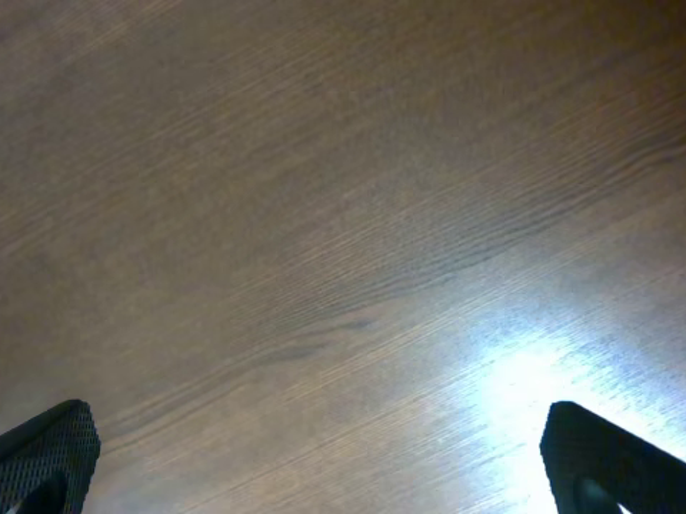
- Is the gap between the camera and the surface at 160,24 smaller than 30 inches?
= yes
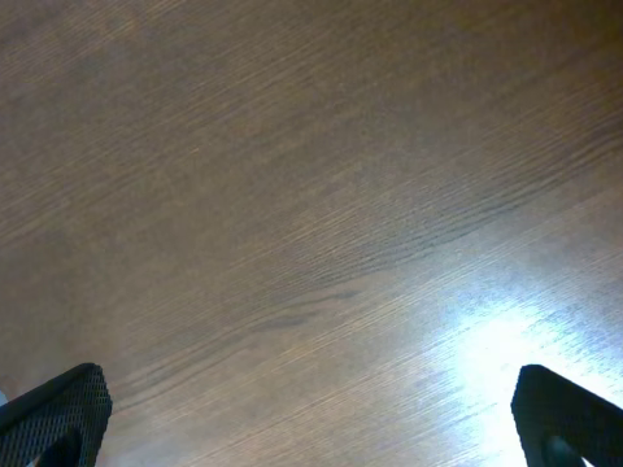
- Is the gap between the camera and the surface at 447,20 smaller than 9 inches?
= no
